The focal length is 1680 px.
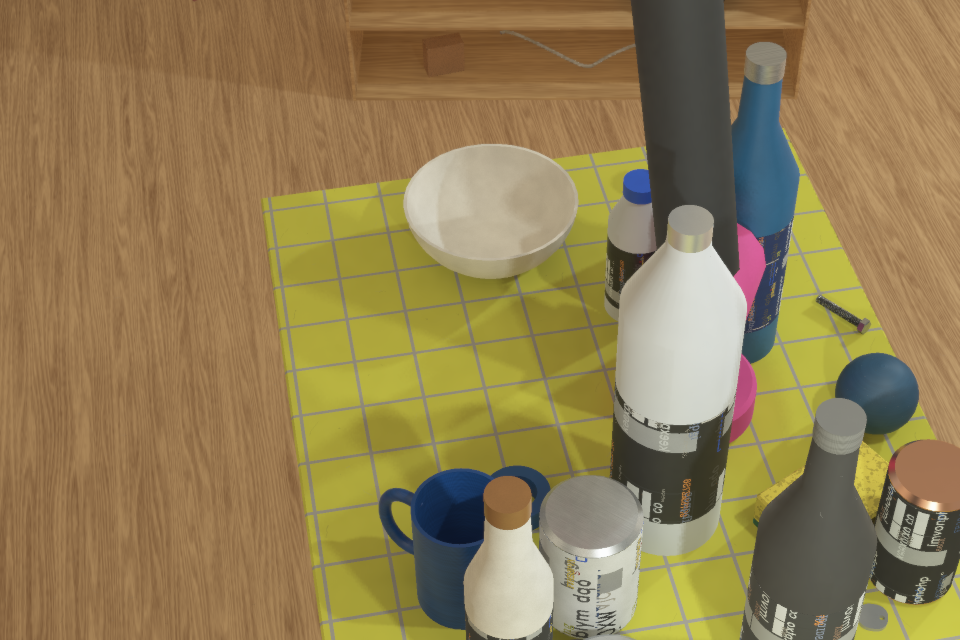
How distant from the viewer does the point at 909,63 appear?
123.12 inches

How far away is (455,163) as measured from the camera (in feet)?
5.117

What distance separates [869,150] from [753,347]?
5.345ft

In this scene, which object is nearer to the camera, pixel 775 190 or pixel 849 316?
pixel 775 190

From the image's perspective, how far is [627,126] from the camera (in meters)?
3.015

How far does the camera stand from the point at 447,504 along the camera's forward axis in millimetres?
1256

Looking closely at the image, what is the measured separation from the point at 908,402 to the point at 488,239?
1.370 feet

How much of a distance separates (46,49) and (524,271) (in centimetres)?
199.0

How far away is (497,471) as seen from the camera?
1337mm

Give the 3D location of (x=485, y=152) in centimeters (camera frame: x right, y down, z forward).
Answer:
(0.5, -15.6, 156.1)

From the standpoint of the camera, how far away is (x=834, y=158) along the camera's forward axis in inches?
115.85

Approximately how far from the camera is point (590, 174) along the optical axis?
1615mm

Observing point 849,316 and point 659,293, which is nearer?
point 659,293

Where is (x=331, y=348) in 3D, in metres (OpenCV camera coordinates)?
(-0.129, 0.025, 1.461)

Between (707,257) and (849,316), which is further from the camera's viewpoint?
(849,316)

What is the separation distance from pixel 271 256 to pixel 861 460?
56.6 cm

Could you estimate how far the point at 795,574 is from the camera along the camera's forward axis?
1058mm
